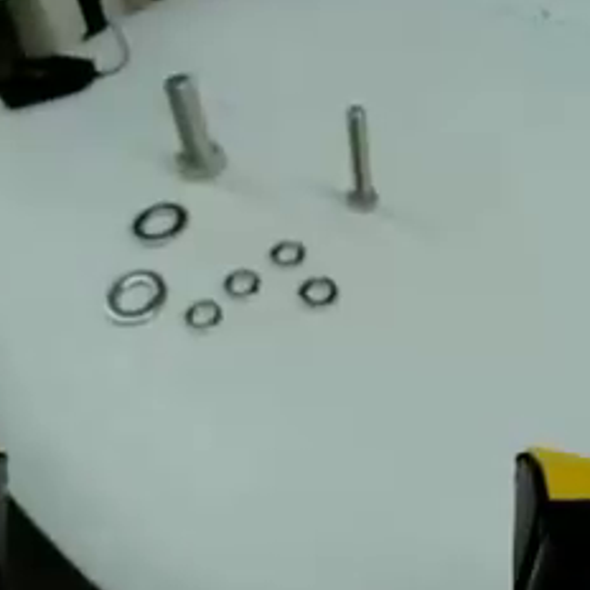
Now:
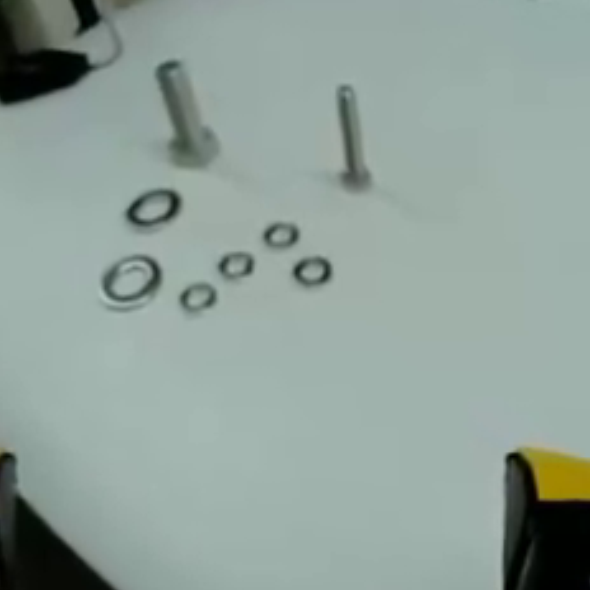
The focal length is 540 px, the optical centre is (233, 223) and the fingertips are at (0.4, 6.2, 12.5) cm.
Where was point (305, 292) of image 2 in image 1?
[310, 312]
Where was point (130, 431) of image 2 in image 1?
[133, 449]
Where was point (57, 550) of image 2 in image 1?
[50, 556]
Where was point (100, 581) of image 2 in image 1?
out of view
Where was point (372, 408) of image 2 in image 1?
[376, 432]
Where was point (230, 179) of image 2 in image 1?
[237, 194]
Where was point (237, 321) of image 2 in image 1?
[242, 340]
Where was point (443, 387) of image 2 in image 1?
[447, 412]
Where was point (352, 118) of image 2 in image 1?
[361, 138]
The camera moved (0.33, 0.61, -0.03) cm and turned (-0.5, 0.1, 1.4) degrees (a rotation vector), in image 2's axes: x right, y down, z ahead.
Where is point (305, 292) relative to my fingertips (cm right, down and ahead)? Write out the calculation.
In image 1: (310, 312)
Lens distortion: small
Corrected for the turn = (310, 312) rotated by (0.5, -0.1, -1.4) degrees = (311, 305)
Parallax in y = 305 − 292 = 13 px
Pixels from centre = 305 − 223 = 82 px
Depth = (focal length × move down − pixels from centre × move ahead) ÷ parallax = (540 × 0.61 − 82 × (-0.03)) ÷ 13 = (329.4 − (-2.46)) ÷ 13 = 331.86 ÷ 13 = 25.5 cm
Right of the camera = (x − centre x) × depth ÷ focal length = (305 − 233) × 25.5 ÷ 540 = 3.4 cm
Down from the camera = (y − centre y) × depth ÷ focal length = (292 − 223) × 25.5 ÷ 540 = 3.3 cm
Offset = (right, down, depth) − fingertips = (3.4, 3.3, 25.5) − (0.4, 6.2, 12.5) = (3.0, -2.9, 13.0) cm
Between the fingers? no
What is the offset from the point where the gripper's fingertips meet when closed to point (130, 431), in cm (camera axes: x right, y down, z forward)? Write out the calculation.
In image 1: (133, 449)
Lens distortion: too large to triangulate
Depth ≈ 21.8 cm
Right of the camera ≈ -4.4 cm
Down from the camera ≈ 9.0 cm
Offset = (right, down, depth) − fingertips = (-4.4, 9.0, 21.8) − (0.4, 6.2, 12.5) = (-4.8, 2.8, 9.3) cm
Between the fingers? no
